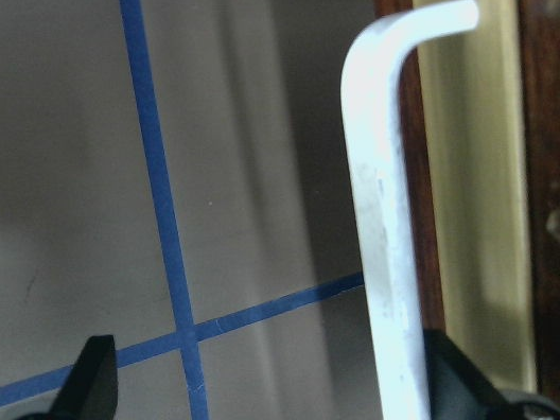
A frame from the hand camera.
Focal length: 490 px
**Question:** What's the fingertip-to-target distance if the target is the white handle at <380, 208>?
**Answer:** 6.4 centimeters

